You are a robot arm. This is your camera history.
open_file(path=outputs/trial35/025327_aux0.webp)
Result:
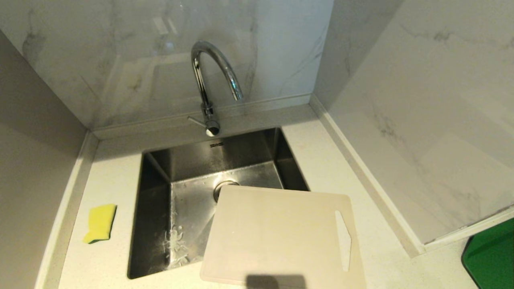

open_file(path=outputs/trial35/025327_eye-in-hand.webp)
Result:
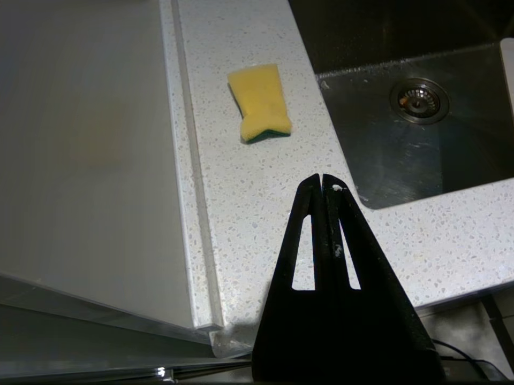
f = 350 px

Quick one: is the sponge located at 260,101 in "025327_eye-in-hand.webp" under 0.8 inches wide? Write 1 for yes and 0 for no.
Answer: 0
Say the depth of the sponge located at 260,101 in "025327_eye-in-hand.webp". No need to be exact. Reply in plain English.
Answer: The range from the camera to the sponge located at 260,101 in "025327_eye-in-hand.webp" is 15 inches.
